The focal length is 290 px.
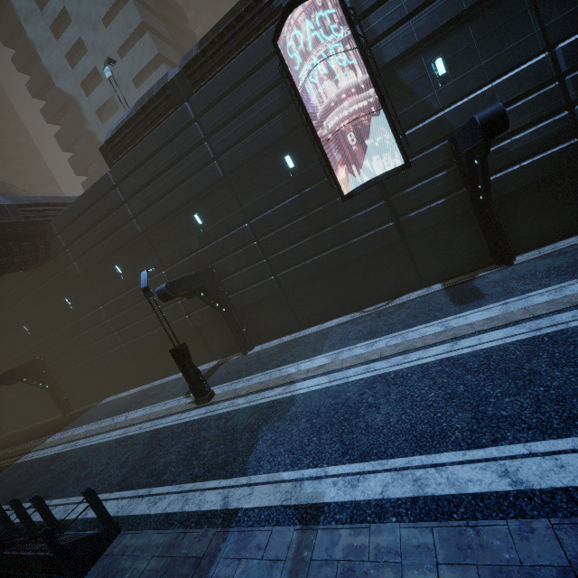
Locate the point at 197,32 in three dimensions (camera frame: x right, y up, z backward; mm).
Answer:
(-16771, 47009, -52875)

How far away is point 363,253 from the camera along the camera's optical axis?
490 inches

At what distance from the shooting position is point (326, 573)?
3.76 meters

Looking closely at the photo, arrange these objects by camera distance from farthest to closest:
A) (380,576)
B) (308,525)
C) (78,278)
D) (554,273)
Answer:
1. (78,278)
2. (554,273)
3. (308,525)
4. (380,576)

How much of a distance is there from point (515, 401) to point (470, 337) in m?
2.64

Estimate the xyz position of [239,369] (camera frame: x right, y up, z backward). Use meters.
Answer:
(-2.26, -3.71, -13.27)

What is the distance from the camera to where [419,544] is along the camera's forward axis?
3.59m

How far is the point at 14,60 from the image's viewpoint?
32375 millimetres

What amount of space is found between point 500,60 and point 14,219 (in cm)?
2403

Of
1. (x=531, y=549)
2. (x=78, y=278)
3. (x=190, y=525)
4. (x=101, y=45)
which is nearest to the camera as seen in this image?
(x=531, y=549)

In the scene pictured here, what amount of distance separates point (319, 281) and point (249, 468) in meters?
8.74

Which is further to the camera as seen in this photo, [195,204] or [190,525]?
[195,204]

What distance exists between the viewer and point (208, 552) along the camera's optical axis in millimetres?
4887

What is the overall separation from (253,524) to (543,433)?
4790 millimetres

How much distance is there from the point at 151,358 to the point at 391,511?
18.0 m

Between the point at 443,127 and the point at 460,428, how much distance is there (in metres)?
10.1

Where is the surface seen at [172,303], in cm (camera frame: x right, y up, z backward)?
(-678, -87, -1689)

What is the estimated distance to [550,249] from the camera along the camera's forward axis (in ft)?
32.8

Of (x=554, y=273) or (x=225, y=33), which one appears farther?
(x=225, y=33)

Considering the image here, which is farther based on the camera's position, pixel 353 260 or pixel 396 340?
pixel 353 260

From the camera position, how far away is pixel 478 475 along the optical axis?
4.04 metres

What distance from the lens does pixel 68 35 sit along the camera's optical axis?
2948cm

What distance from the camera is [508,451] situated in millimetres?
4168
